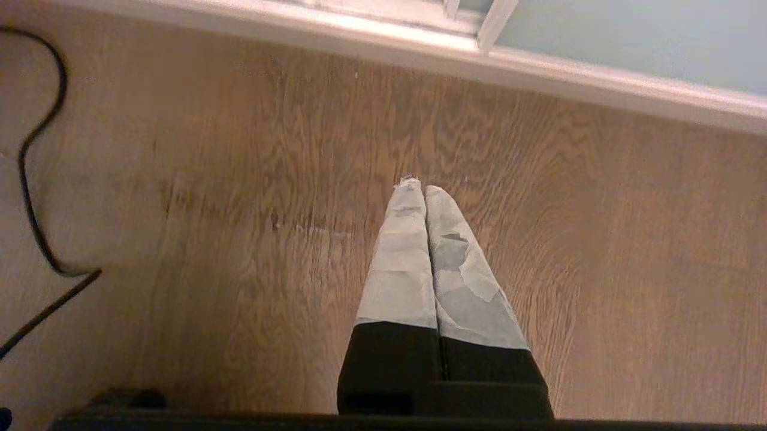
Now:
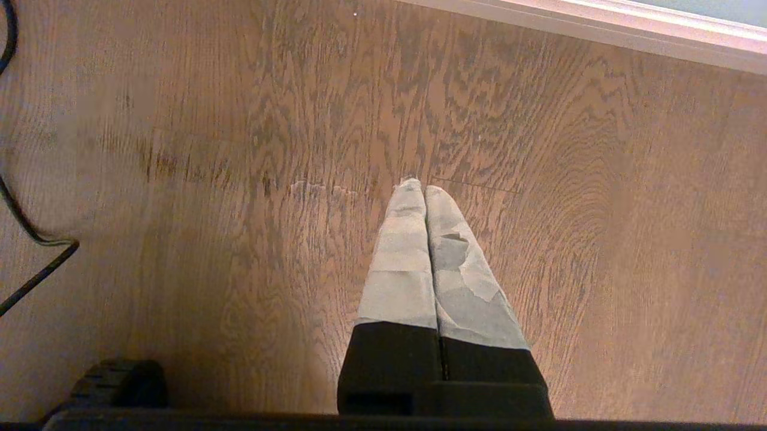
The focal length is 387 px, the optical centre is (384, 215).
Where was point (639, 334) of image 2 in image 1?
[626, 362]
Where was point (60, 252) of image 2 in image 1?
[77, 283]
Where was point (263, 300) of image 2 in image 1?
[267, 330]
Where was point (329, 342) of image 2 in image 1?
[328, 371]
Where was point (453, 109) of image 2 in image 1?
[442, 153]
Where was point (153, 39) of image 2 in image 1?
[181, 95]
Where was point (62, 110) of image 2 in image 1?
[96, 155]
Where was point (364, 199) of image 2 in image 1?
[363, 234]
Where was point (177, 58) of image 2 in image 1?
[201, 111]
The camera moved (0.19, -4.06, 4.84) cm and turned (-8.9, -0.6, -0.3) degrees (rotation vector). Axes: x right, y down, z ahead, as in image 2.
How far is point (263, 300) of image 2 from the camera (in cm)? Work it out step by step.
In image 1: (267, 330)
Lens distortion: small
Corrected for the turn = (267, 330) rotated by (8.9, 0.6, 0.3) degrees = (275, 266)
Parallax in y = 266 − 300 = -34 px
Pixels from centre = 266 − 215 = 51 px
Depth = (focal length × move down − pixels from centre × move ahead) ÷ parallax = (387 × (-4.06) − 51 × 4.84) ÷ (-34) = (-1571.22 − 246.84) ÷ (-34) = -1818.06 ÷ (-34) = 53.5 cm
